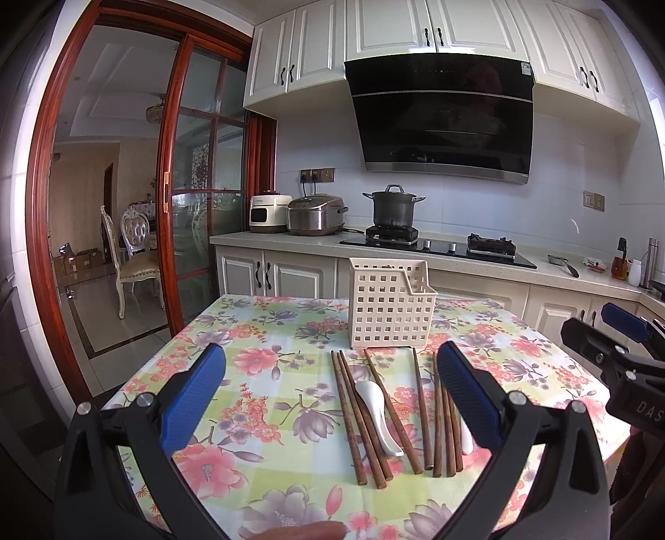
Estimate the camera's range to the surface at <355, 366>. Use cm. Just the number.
38.9
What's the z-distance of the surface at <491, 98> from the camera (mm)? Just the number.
784
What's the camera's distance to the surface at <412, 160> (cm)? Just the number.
120.4
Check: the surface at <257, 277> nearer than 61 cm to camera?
no
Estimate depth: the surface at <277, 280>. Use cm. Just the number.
118.1
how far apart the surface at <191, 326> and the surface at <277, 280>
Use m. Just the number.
0.706
